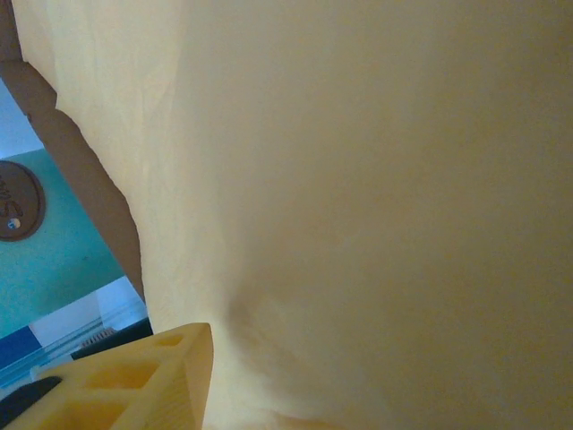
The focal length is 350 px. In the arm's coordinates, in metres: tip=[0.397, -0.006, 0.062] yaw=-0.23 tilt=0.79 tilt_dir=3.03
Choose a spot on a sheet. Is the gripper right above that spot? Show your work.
Sheet: pixel (343, 175)
Spot straight below the gripper: (315, 320)
Gap right in the image ≈ 0.004 m
Gap up in the image ≈ 0.046 m
Image right, in the arm's axes = (cos(yaw), sin(yaw)) = (cos(-0.23), sin(-0.23)) = (0.974, -0.228)
Image up, in the arm's axes = (-sin(yaw), cos(yaw)) = (0.228, 0.974)
Move = gap right × image right + gap up × image up = 0.004 × (0.974, -0.228) + 0.046 × (0.228, 0.974) = (0.014, 0.044) m
Target = tip + move = (0.397, -0.006) + (0.014, 0.044) = (0.411, 0.038) m
Length of the move = √(0.014² + 0.044²) = 0.046 m
Lined up (within 0.02 m)? 0.046 ≥ 0.02, so no
